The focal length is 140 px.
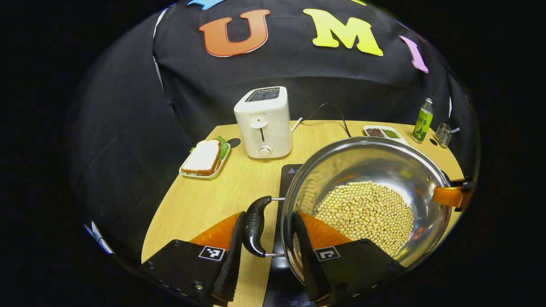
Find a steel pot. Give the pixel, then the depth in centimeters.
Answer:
(368,167), 19.8 centimeters

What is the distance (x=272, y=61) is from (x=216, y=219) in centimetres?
59.3

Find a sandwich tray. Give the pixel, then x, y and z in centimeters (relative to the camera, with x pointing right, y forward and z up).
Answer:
(205,156), at (-16.9, 32.3, -0.7)

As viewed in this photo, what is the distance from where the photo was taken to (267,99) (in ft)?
0.95

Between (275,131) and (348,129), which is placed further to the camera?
(348,129)

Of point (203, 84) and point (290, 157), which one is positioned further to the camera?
point (203, 84)

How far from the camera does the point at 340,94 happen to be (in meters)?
0.49

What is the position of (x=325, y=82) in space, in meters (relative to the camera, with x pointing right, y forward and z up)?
(0.208, 0.472, 0.324)

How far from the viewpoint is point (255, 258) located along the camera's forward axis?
15.7 centimetres

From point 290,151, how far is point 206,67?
51.6cm

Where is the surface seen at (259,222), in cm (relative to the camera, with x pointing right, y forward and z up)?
(-1.3, 11.9, -7.5)

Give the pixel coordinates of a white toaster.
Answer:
[263, 120]

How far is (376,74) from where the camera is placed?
39.1 cm

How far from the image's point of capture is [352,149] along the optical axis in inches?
7.24

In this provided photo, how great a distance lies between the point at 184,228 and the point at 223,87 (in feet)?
1.85

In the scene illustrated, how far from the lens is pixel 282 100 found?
10.87 inches

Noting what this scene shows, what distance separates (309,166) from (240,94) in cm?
49.6

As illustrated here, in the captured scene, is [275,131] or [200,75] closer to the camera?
[275,131]

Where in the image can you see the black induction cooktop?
(289, 175)

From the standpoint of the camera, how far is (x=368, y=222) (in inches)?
5.68

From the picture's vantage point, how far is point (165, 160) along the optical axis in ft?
1.71
